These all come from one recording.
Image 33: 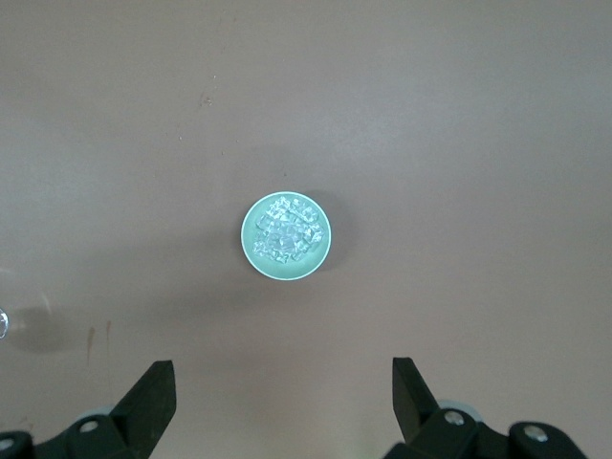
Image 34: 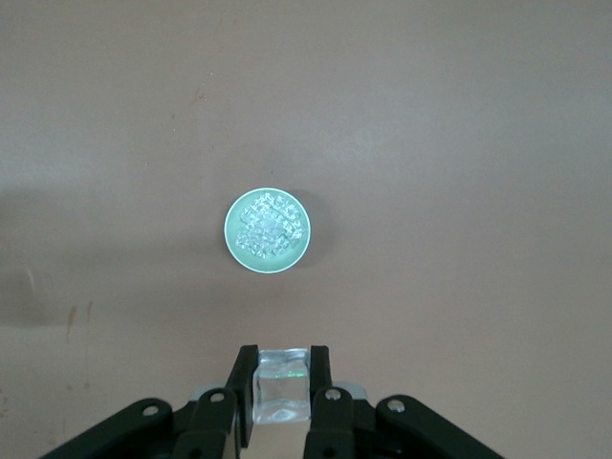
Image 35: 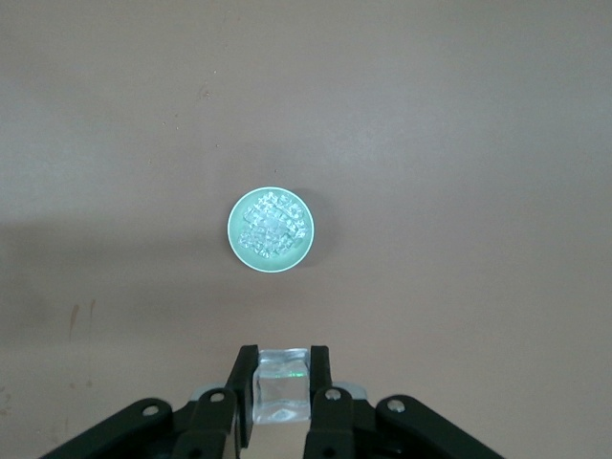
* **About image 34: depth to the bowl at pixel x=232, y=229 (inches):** 23.5
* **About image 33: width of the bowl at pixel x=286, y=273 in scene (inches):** 5.3
